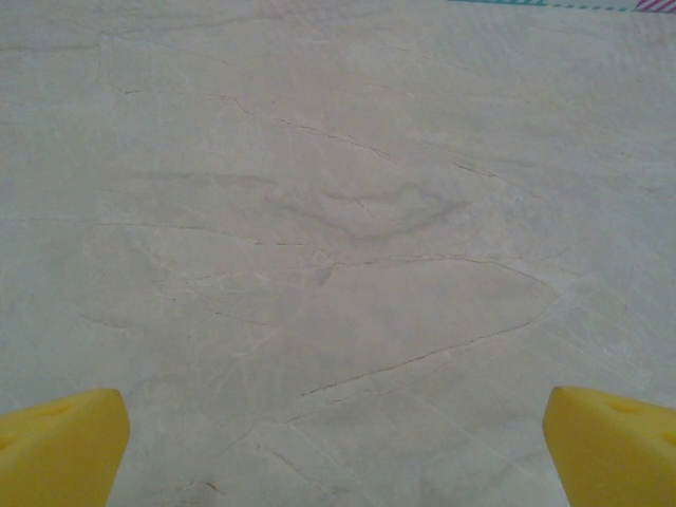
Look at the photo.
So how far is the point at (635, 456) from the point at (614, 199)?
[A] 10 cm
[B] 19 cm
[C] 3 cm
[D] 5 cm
[B]
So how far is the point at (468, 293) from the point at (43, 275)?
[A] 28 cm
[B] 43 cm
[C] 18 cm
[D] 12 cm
[C]
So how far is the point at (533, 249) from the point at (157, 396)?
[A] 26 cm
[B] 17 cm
[B]
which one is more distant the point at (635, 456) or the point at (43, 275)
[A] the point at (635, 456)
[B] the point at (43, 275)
[B]
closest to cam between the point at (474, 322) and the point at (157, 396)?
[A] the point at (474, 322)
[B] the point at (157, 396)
[B]
